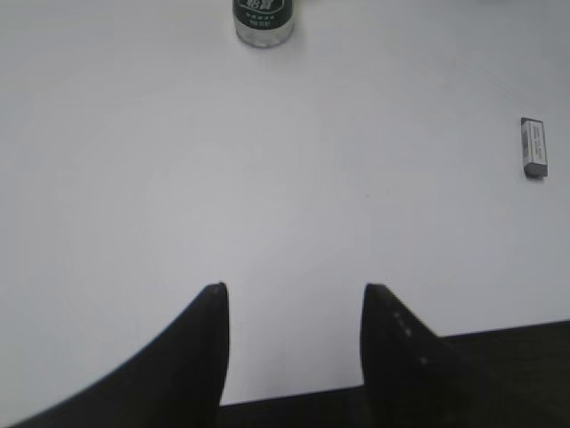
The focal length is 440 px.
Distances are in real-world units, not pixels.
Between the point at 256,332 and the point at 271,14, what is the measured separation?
0.899 feet

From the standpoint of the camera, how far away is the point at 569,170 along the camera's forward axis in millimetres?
384

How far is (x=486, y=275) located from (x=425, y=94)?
0.177 m

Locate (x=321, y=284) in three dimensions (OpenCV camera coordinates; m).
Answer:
(0.028, 0.065, 0.330)

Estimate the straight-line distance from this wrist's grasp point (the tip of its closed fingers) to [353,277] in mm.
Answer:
220

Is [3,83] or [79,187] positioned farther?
[3,83]

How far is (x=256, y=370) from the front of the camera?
0.987 feet

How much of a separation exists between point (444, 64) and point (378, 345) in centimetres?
39.6

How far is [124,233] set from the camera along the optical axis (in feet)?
1.119

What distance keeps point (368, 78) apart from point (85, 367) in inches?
13.28

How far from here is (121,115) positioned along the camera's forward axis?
0.390 m

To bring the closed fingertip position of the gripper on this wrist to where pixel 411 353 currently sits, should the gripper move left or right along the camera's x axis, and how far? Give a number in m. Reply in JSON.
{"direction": "right", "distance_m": 0.022}

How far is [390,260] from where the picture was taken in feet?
1.117

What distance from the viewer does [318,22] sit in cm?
45.3

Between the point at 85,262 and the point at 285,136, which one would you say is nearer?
the point at 85,262

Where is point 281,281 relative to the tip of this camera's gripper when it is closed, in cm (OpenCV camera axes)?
(-0.5, 3.1, 20.9)

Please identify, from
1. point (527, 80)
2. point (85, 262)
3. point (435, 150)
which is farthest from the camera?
point (527, 80)

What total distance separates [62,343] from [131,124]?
0.185 metres

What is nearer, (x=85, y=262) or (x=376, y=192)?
(x=85, y=262)

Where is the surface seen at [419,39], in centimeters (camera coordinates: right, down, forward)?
(13.6, -16.1, 44.8)

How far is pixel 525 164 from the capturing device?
0.381 metres

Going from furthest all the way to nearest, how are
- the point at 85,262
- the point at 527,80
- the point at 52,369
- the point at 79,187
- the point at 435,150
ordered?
the point at 527,80, the point at 435,150, the point at 79,187, the point at 85,262, the point at 52,369

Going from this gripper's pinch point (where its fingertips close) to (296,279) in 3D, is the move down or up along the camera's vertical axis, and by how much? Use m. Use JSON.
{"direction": "down", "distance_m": 0.030}

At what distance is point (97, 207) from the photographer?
350mm

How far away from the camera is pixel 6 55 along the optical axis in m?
0.416

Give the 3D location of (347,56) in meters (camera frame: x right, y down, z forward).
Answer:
(0.062, -0.140, 0.434)

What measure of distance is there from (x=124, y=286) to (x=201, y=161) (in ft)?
0.387
